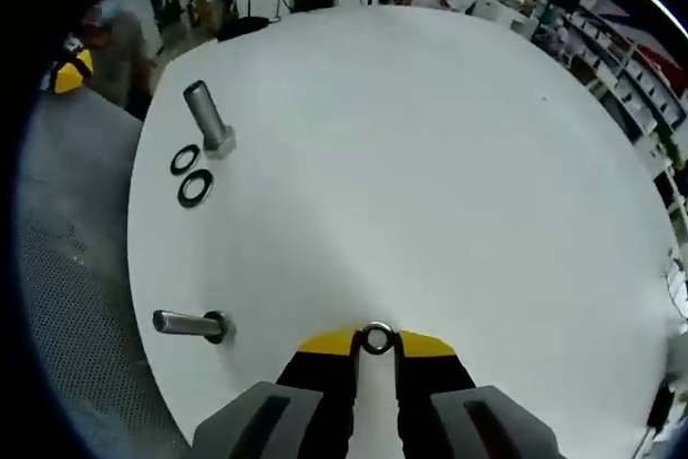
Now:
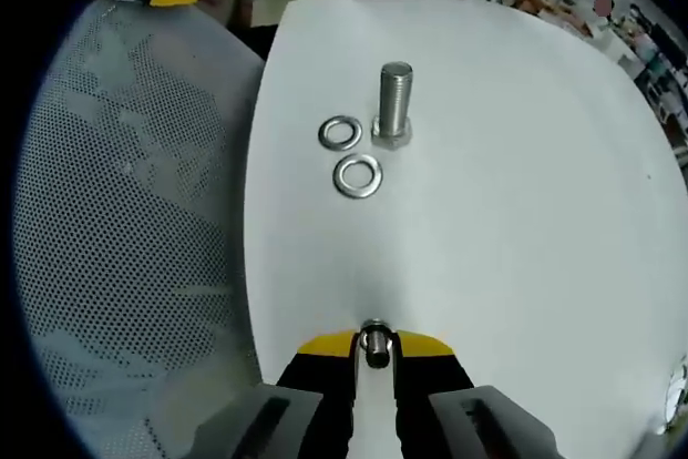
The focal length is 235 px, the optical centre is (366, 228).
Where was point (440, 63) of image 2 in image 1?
[276, 73]
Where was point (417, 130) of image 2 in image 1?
[244, 134]
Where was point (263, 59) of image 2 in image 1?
[141, 120]
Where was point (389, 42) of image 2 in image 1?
[235, 72]
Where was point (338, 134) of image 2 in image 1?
[184, 161]
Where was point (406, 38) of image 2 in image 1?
[251, 63]
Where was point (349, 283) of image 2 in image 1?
[195, 282]
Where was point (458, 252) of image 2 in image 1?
[285, 224]
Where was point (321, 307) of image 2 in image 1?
[180, 311]
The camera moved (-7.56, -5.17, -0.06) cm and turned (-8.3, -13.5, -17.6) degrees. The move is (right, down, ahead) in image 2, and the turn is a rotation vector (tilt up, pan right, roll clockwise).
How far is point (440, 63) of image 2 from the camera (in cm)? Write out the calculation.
In image 1: (276, 73)
Lens distortion: too large to triangulate
Depth ≈ 20.9 cm
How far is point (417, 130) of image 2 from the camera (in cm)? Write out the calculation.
In image 1: (244, 134)
Lens distortion: too large to triangulate
Depth ≈ 18.2 cm
